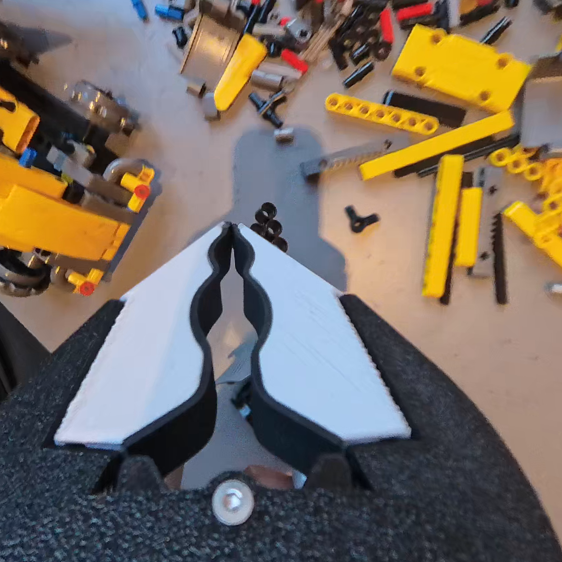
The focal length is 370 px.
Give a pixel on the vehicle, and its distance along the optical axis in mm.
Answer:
(19, 168), 146 mm

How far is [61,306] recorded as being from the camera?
0.231 m

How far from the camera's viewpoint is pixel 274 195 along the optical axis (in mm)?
208

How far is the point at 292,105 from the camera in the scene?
0.200 meters

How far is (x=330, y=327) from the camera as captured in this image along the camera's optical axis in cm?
9.0

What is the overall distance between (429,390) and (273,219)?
146 mm

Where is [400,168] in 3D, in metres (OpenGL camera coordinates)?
(0.060, 0.060, -0.198)

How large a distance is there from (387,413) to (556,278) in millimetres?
178

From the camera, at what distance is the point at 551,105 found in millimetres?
181

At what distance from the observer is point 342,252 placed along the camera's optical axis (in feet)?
0.692

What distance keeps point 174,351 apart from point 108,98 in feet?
0.525

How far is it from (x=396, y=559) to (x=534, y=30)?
23.0 cm

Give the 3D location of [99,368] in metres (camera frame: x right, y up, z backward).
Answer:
(-0.038, -0.018, -0.073)

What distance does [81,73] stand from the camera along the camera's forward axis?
20.4 cm

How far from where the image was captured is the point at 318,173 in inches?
7.95
